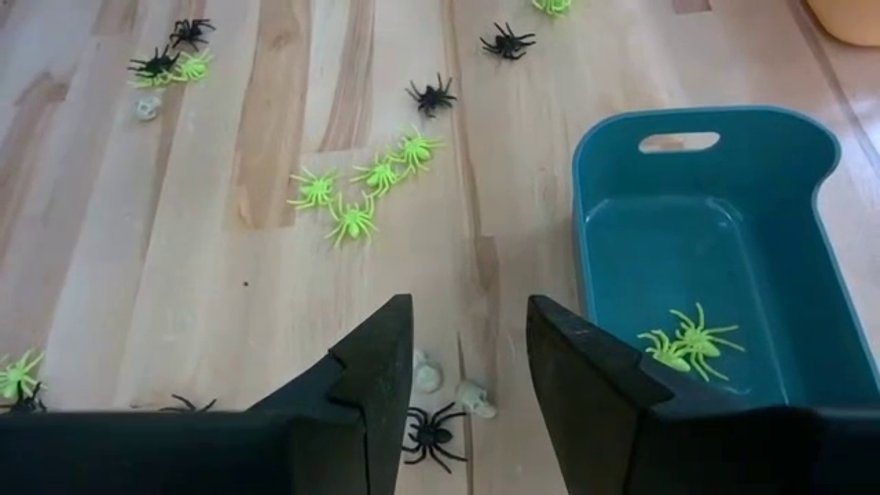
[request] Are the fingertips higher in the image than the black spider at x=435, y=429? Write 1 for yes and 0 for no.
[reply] 1.
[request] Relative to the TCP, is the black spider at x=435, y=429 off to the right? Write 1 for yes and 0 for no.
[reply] 0
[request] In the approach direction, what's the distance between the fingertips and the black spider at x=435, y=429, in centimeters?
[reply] Only counting the approach direction, the black spider at x=435, y=429 is forward of the fingertip plane by 6.1 cm.
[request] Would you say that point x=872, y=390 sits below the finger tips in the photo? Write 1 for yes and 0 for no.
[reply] 1.
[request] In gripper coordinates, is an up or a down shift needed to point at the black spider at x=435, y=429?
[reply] In the end effector's frame, pointing straight at the black spider at x=435, y=429 requires the gripper to move down.
